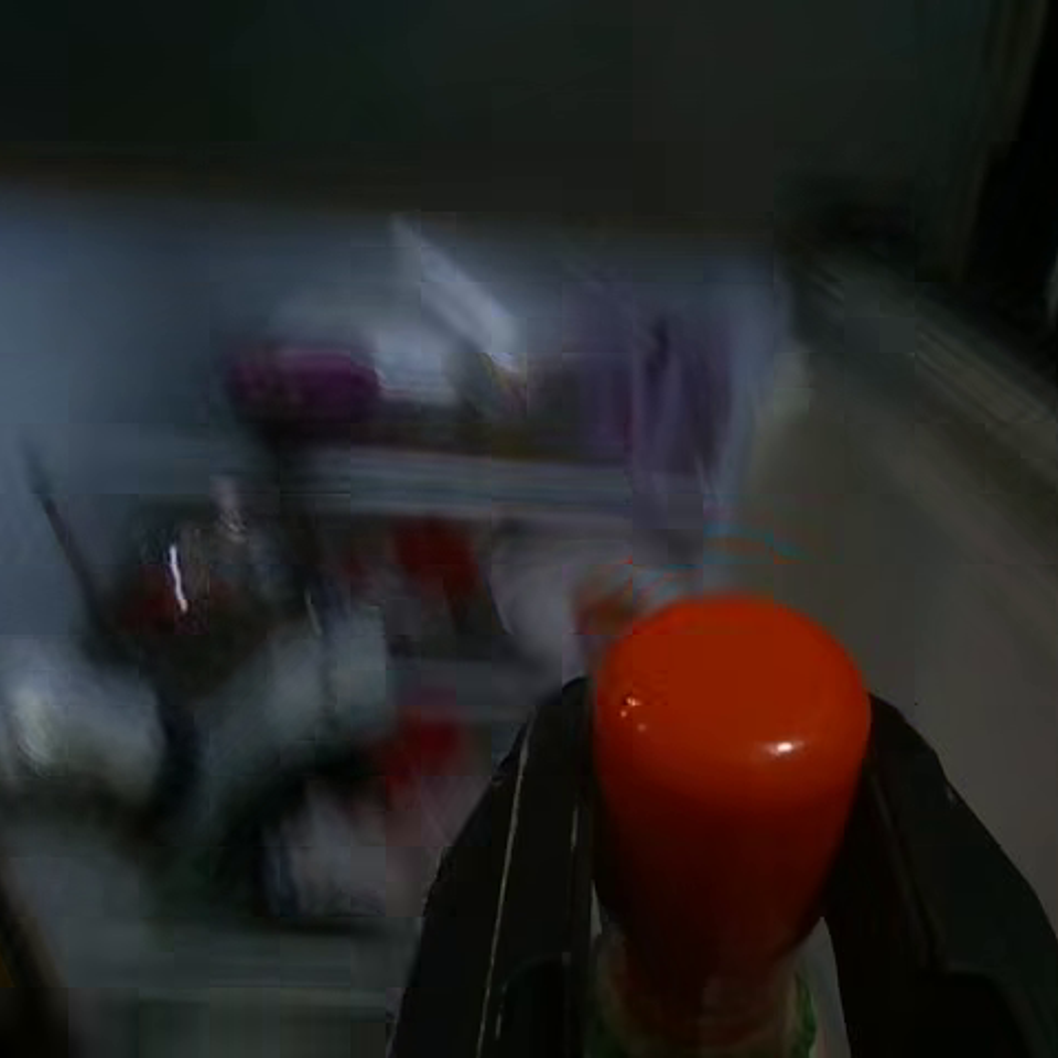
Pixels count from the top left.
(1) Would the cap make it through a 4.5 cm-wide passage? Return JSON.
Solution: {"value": true}
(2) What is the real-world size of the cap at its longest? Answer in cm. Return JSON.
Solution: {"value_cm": 3.6}
